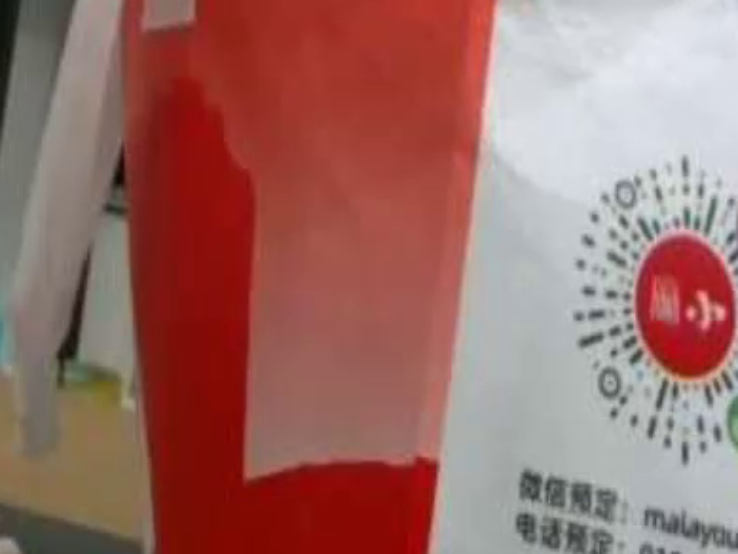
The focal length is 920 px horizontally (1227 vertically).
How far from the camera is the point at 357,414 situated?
20.1 centimetres

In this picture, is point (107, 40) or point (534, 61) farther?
point (107, 40)

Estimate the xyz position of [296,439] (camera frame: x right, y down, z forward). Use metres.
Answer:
(-0.017, 0.027, 0.209)

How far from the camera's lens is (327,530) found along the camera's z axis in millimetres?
202

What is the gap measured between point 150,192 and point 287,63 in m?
0.056

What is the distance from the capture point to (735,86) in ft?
0.674

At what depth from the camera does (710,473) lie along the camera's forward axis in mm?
199

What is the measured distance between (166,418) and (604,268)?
11.5 cm

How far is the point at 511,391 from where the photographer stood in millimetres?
196

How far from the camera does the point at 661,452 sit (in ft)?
0.648

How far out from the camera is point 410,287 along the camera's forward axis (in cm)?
19.9

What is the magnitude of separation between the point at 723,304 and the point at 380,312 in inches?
2.80

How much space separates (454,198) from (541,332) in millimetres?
27

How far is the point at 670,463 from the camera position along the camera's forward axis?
0.198 meters

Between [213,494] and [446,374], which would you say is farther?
[213,494]

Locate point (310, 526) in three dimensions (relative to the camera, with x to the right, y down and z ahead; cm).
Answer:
(-1.3, 4.1, 20.5)

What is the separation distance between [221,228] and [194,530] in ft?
0.187

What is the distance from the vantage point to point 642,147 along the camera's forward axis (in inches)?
7.92

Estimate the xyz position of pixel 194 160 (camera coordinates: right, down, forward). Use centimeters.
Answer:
(-4.5, -2.2, 23.2)

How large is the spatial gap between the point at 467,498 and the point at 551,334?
0.031m
